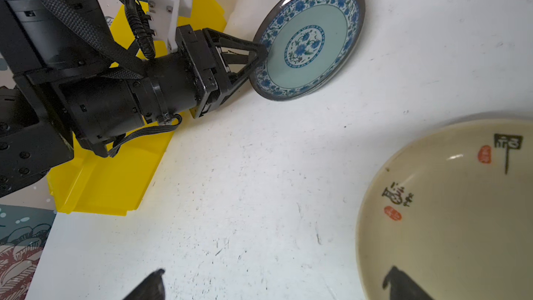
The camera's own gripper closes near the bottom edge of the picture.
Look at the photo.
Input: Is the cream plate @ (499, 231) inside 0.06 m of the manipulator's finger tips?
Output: No
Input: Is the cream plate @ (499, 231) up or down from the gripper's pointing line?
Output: Down
